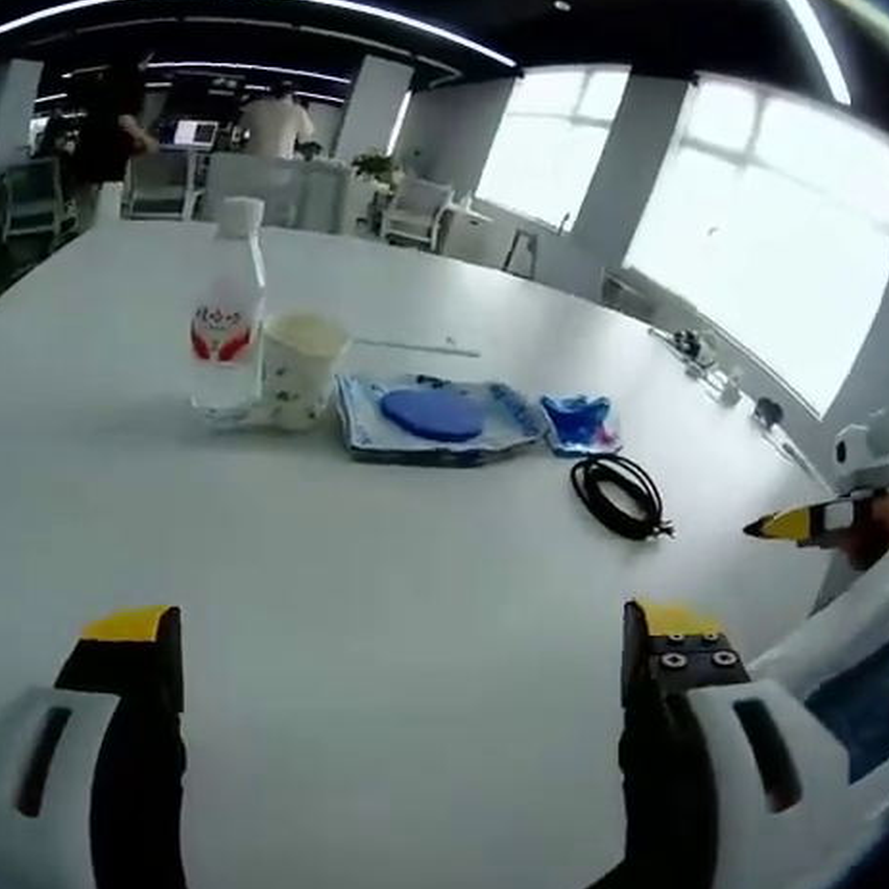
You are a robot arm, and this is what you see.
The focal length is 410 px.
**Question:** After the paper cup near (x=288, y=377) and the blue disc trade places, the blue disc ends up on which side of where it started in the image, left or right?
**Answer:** Left.

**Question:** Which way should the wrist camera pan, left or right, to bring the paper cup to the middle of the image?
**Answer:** Left.

